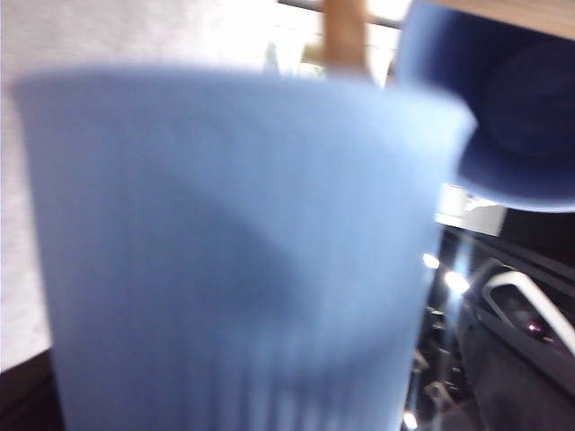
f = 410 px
[request] Which has the larger depth value, pixel 482,400 or pixel 191,215?
[reply] Pixel 482,400 sits farther back.
[request] ok so pixel 176,23 and pixel 142,368, which one is further away from the camera in this shot
[reply] Pixel 176,23 is the more distant one.
[request] Which object lies further away from the lens, pixel 22,19 or pixel 165,404?
[reply] Pixel 22,19 sits farther back.
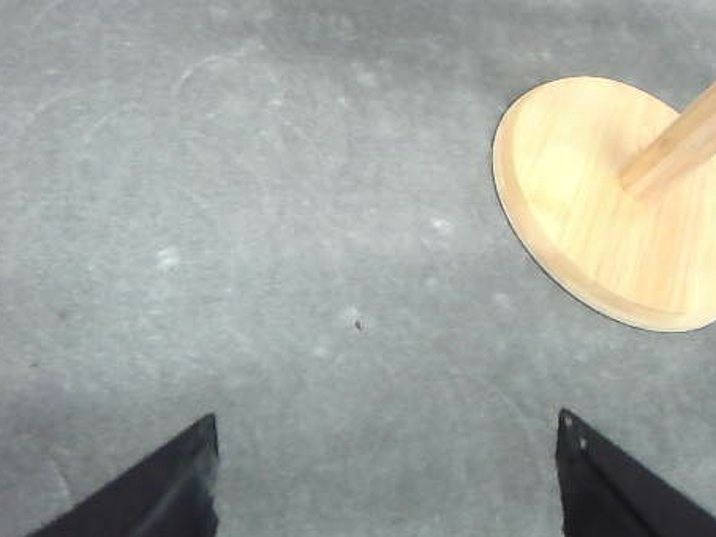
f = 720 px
[request] Which has the larger depth value, pixel 430,204 or pixel 2,147?
[reply] Pixel 430,204 sits farther back.
[request] ok so pixel 474,65 and pixel 196,119, which one is further away from the camera in this shot
[reply] Pixel 474,65 is the more distant one.
[request] Which object lies further away from the lens, pixel 680,89 or pixel 489,180?
[reply] Pixel 680,89 sits farther back.
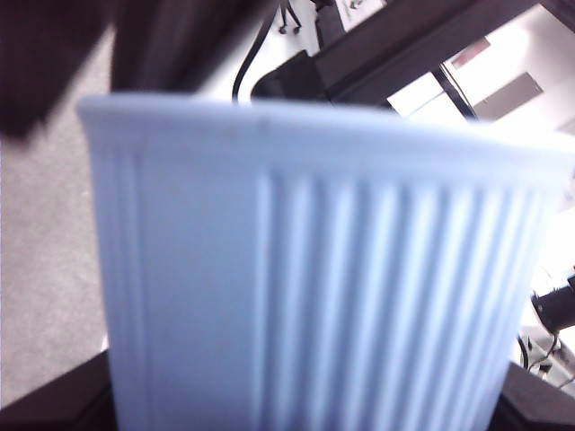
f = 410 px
[request] Which has the larger depth value, pixel 396,33 or pixel 476,396?
[reply] Pixel 396,33 sits farther back.
[request] ok so pixel 450,167 and pixel 100,373, which one is further away from the camera in this shot
[reply] Pixel 100,373 is the more distant one.
[request] Which object lies further away from the lens, pixel 206,200 or pixel 17,258?
[reply] Pixel 17,258 sits farther back.
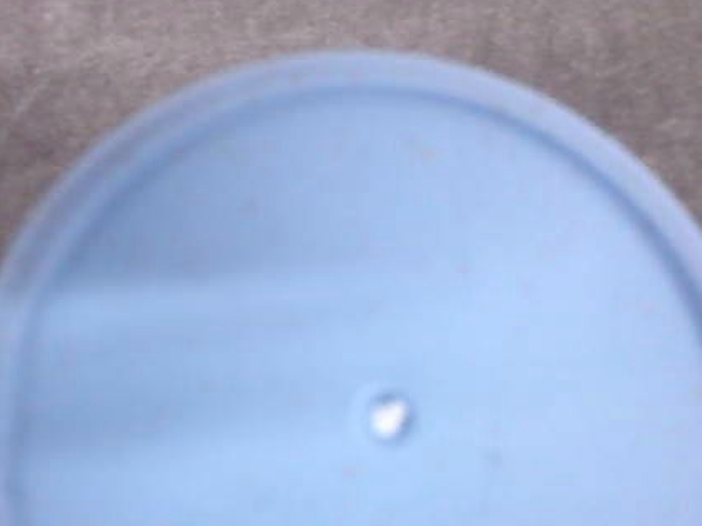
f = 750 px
[request] Which has the larger depth value, pixel 93,105 or pixel 415,158?
[reply] Pixel 93,105 sits farther back.
[request] ok so pixel 122,17 and pixel 97,525, which one is further away from the camera in this shot
[reply] Pixel 122,17 is the more distant one.
[request] Which object lies further away from the lens, pixel 479,57 or pixel 503,430?
[reply] Pixel 479,57 sits farther back.
